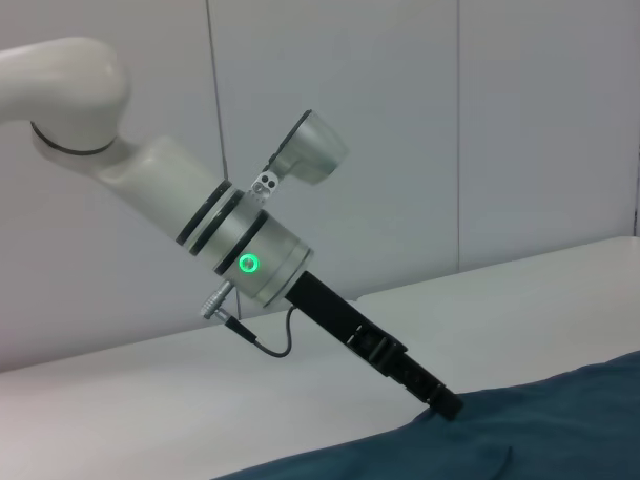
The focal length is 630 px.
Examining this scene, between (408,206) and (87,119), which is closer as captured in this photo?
(87,119)

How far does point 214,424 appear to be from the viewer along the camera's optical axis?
632mm

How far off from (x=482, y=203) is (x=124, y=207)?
22.83 inches

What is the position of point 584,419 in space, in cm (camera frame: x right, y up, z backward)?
(23.9, -16.2, -57.6)

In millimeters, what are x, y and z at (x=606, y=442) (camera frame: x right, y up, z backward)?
(241, -170, -536)

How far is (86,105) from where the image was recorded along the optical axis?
1.415 ft

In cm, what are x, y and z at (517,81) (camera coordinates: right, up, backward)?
(32.1, 25.8, -104.0)

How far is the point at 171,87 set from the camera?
0.820 metres

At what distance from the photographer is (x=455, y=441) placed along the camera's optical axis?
22.00 inches

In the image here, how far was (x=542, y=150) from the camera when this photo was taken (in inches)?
43.20

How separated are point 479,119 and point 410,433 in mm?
608

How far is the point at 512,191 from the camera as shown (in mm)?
1091

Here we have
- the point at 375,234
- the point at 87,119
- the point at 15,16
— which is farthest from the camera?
the point at 375,234

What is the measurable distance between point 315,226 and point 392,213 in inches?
5.21

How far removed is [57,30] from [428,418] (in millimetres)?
601

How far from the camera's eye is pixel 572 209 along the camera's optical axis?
1159 millimetres

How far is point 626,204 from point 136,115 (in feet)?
2.985

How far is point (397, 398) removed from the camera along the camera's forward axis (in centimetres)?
65.2

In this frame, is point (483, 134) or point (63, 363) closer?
point (63, 363)

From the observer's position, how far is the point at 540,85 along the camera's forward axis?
106.2 centimetres

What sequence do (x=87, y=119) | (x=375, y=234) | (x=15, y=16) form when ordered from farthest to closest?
(x=375, y=234) → (x=15, y=16) → (x=87, y=119)

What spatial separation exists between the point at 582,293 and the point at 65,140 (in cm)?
74.7

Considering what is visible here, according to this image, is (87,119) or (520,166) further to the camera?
(520,166)
